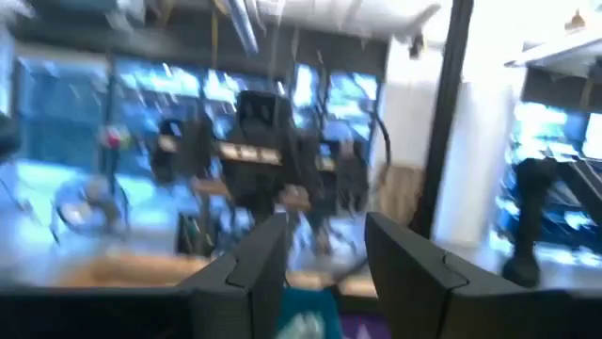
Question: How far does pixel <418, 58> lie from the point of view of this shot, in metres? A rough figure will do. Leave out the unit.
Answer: 4.43

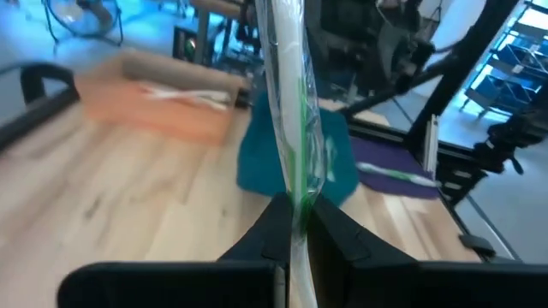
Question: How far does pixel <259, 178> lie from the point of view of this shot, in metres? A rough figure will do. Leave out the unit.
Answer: 0.41

